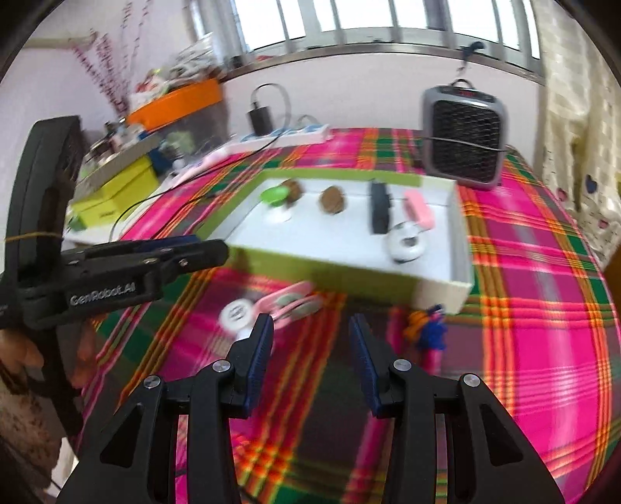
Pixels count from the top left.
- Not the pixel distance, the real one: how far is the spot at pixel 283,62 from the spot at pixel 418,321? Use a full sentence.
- distance from the spot at pixel 283,62 to the spot at pixel 418,321 is roughly 0.66m
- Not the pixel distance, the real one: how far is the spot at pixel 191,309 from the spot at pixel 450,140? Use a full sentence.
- distance from the spot at pixel 191,309 to the spot at pixel 450,140 is roughly 0.34m
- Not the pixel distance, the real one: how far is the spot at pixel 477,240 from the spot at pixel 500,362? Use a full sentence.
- distance from the spot at pixel 477,240 to the spot at pixel 500,362 is roughly 0.13m
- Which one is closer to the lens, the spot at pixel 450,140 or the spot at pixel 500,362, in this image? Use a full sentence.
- Of the two, the spot at pixel 450,140 and the spot at pixel 500,362, the one nearest the camera is the spot at pixel 500,362.
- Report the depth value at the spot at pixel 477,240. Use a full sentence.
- In this image, the depth of the spot at pixel 477,240 is roughly 0.19m.
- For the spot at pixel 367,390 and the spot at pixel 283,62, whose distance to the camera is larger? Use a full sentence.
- Of the spot at pixel 367,390 and the spot at pixel 283,62, the camera is farther from the spot at pixel 283,62.
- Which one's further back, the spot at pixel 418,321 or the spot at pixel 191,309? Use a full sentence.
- Measured from the camera, the farther of the spot at pixel 418,321 and the spot at pixel 191,309 is the spot at pixel 191,309.
